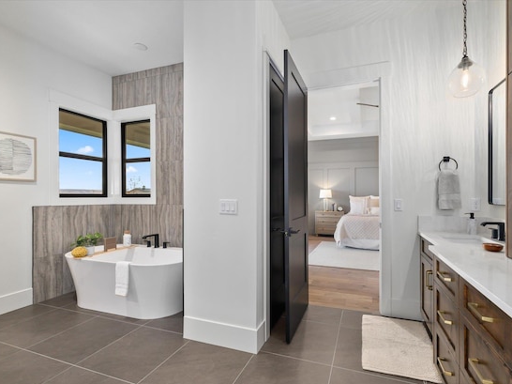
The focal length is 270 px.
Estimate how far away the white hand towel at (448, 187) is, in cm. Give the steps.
Endpoints: (447, 169), (449, 210)
Physical span ~ 37.2 cm
Apparent span = sqrt((449 - 447)**2 + (210 - 169)**2) = 41 px
Depth = focal length * physical span / apparent span = 270 * 37.2 / 41 = 245.0 cm
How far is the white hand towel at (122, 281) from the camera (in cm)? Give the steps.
Endpoints: (122, 261), (120, 296)
Physical span ~ 33.6 cm
Apparent span = sqrt((122 - 120)**2 + (296 - 261)**2) = 35 px
Depth = focal length * physical span / apparent span = 270 * 33.6 / 35 = 259.2 cm
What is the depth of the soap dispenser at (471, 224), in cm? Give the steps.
Endpoints: (472, 212), (472, 234)
Physical span ~ 19.4 cm
Apparent span = 234 - 212 = 22 px
Depth = focal length * physical span / apparent span = 270 * 19.4 / 22 = 238.1 cm
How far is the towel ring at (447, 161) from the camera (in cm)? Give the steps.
Endpoints: (438, 163), (458, 163)
Physical span ~ 18.3 cm
Apparent span = 458 - 438 = 20 px
Depth = focal length * physical span / apparent span = 270 * 18.3 / 20 = 247.1 cm
